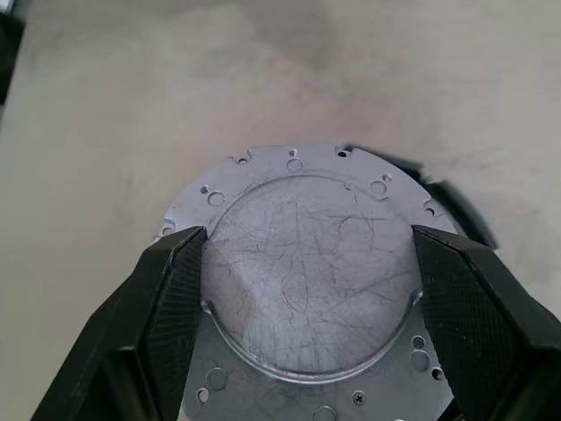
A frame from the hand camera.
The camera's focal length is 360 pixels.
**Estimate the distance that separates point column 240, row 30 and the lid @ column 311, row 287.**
0.174 meters

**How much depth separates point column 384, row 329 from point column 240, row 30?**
0.120 meters

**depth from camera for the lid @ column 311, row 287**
0.096 meters

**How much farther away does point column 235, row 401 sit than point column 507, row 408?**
0.022 meters

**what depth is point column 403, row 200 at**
0.108 meters

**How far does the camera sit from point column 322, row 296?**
0.094 meters

